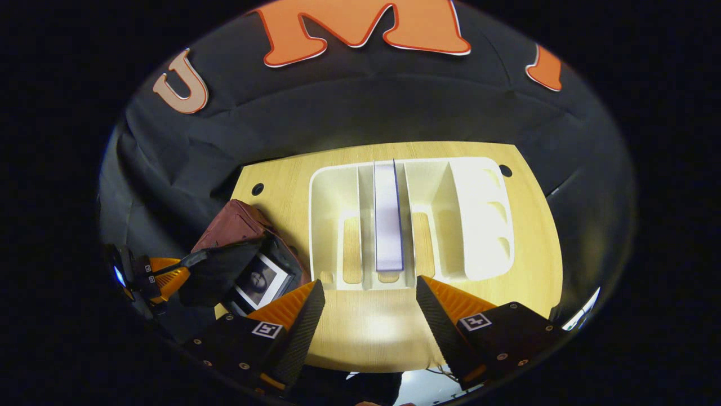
Could you tell me how far apart the wood-grain desk located at (x=366, y=332) and the shelf located at (x=479, y=225) really are (mm)?
338

Looking at this photo, is point (x=466, y=111) farther from the camera than point (x=457, y=248)? True or false?
True.

For this image, determine the depth of the shelf located at (x=479, y=225). I need it in mm.
240

depth of point (x=419, y=191)
I need it in mm.
376

Tell me how far it is between point (x=283, y=160) and point (x=457, y=248). I need it in mm.
646

